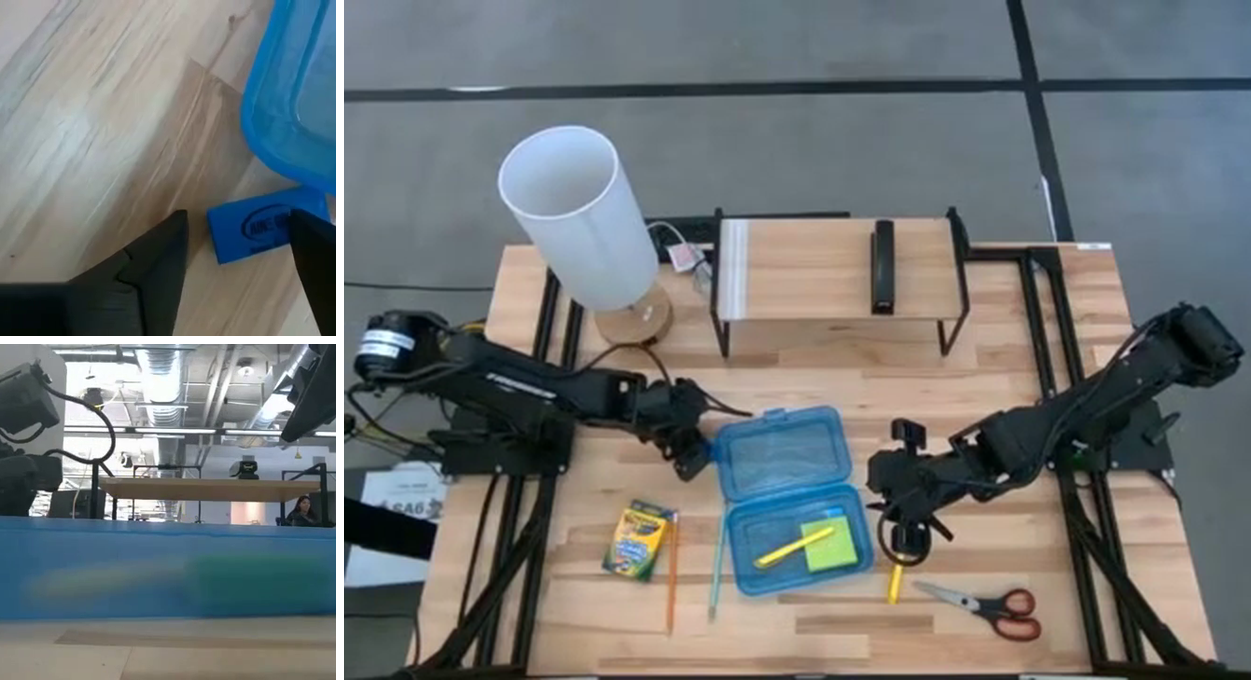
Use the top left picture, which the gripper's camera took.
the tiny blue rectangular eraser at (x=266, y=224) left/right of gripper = Right.
